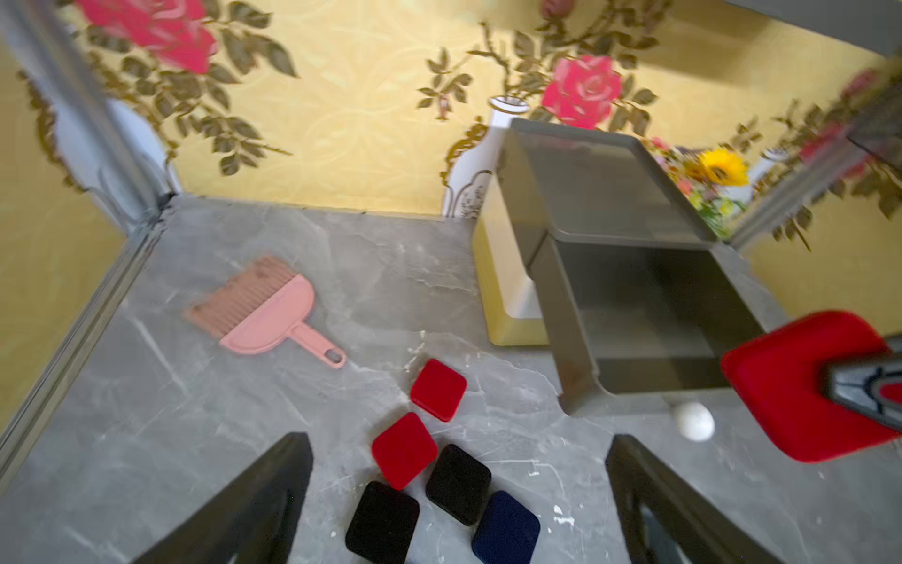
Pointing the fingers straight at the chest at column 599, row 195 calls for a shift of 0.164 m right and 0.001 m up.
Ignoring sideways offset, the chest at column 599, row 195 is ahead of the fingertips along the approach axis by 0.290 m.
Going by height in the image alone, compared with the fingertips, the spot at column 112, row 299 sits higher.
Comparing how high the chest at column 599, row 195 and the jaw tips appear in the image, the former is higher.
